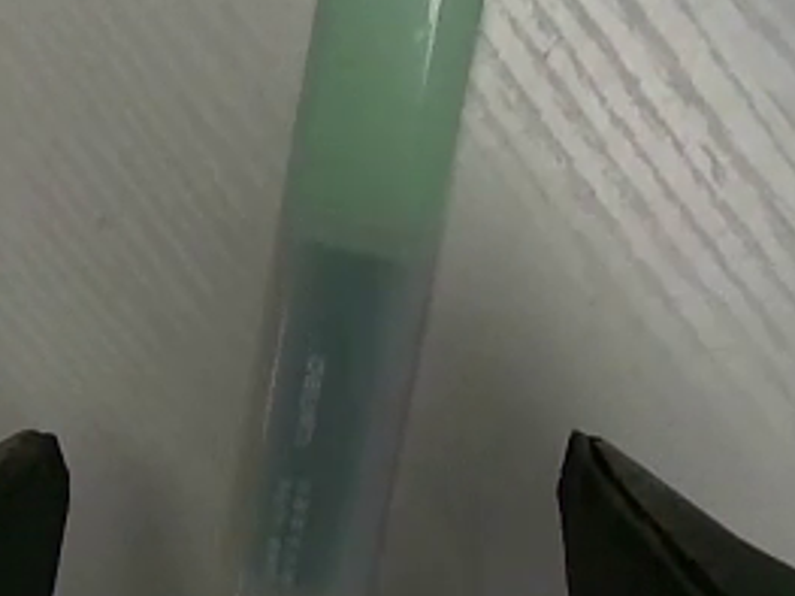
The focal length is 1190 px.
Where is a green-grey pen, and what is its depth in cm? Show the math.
Pixel: (355, 316)
Edge pixels: (266, 303), (423, 332)
Apparent span = √((423 - 266)² + (332 - 303)²) = 160 px
Real span ≈ 2.4 cm
Distance = focal length · real span / apparent span = 1190 · 2.4 / 160 = 17.9 cm
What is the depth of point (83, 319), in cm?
19.6
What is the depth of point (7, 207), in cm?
19.5
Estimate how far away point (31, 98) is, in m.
0.192
